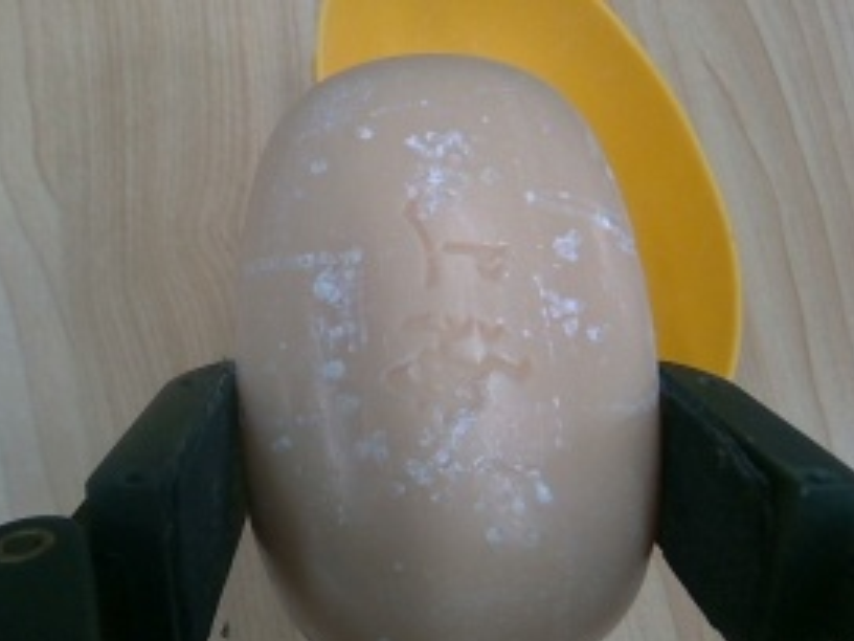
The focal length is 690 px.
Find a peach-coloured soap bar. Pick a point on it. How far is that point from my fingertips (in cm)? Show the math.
Where the fingertips would meet: at (442, 416), depth ~ 11.2 cm
Peach-coloured soap bar: at (447, 359), depth ~ 7.4 cm
Ahead = object depth - fingertip depth = 7.4 - 11.2 = -3.8 cm
Right of the fingertips ~ -0.2 cm
Down from the fingertips ~ -0.8 cm
Total distance = sqrt(ahead**2 + right**2 + down**2) = sqrt((-3.8)**2 + (-0.2)**2 + (-0.8)**2) = 3.9 cm
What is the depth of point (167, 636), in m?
0.07
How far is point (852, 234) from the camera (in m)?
0.20
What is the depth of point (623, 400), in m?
0.08
